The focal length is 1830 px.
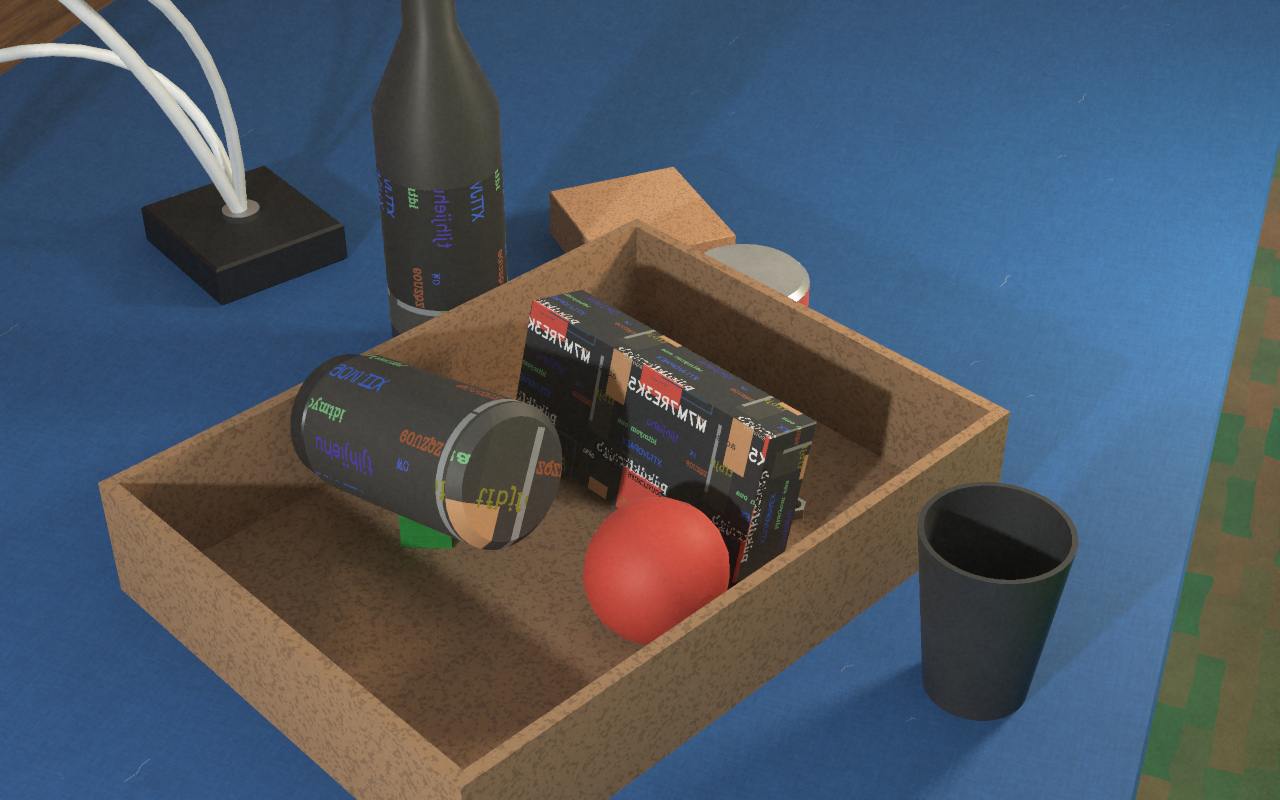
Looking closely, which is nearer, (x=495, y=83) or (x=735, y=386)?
(x=735, y=386)

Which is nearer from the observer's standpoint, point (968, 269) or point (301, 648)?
point (301, 648)

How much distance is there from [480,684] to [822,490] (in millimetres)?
251

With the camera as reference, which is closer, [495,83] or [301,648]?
[301,648]

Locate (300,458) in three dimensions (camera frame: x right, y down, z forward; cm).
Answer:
(-19.1, 3.3, 102.7)

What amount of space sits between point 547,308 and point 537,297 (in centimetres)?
8.8

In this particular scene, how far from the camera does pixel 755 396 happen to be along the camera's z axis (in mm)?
1006

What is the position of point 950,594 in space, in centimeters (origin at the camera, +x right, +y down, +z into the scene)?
(15.0, 9.4, 88.5)

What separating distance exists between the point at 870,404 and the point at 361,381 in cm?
30.8

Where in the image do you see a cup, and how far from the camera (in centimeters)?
(984, 615), 88.2 centimeters

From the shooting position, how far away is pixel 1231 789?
184.4 cm

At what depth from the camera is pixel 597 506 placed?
1.071 metres

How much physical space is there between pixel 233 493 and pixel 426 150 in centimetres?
22.6

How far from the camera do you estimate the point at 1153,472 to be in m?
1.103

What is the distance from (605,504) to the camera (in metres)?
1.072

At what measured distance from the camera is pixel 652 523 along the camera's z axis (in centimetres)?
93.7

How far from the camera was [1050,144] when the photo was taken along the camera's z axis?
4.736 ft

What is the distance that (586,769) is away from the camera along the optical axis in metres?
0.866
